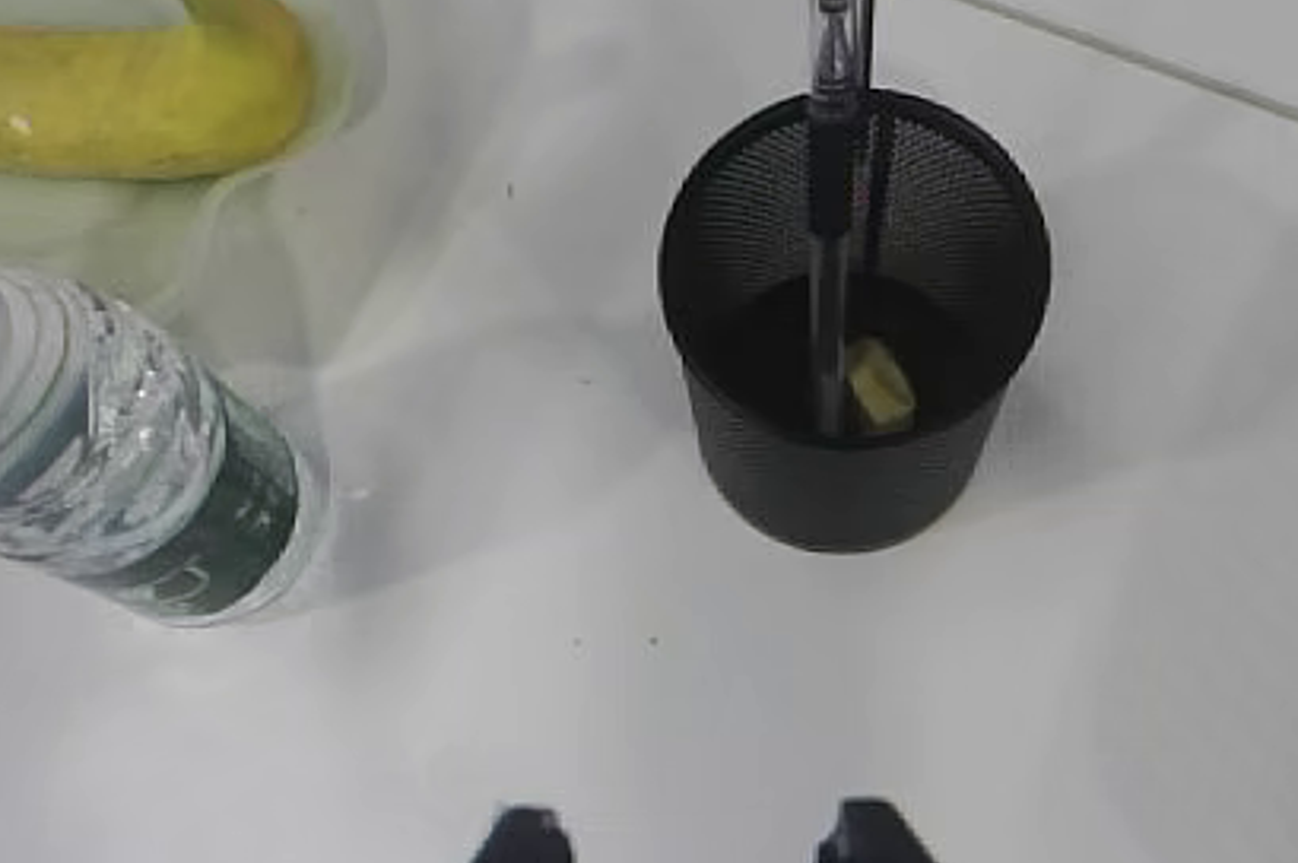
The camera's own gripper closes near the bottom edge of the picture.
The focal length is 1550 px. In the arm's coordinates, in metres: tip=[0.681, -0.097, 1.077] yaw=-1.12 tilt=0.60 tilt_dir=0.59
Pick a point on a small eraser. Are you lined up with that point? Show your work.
Small eraser: at (880, 385)
Spot straight below the gripper: (771, 804)
Error right in the picture ≈ 0.031 m
Error up in the picture ≈ 0.105 m
Picture right, in the arm's axes = (cos(yaw), sin(yaw)) = (cos(-1.12), sin(-1.12)) = (0.436, -0.900)
Picture up, in the arm's axes = (-sin(yaw), cos(yaw)) = (0.900, 0.436)
Move = error right × picture right + error up × picture up = 0.031 × (0.436, -0.900) + 0.105 × (0.900, 0.436) = (0.108, 0.018) m
New position = tip + move = (0.681, -0.097) + (0.108, 0.018) = (0.789, -0.079) m
Distance to move = √(0.108² + 0.018²) = 0.109 m
Lined up (within 0.02 m)? 0.109 ≥ 0.02, so no
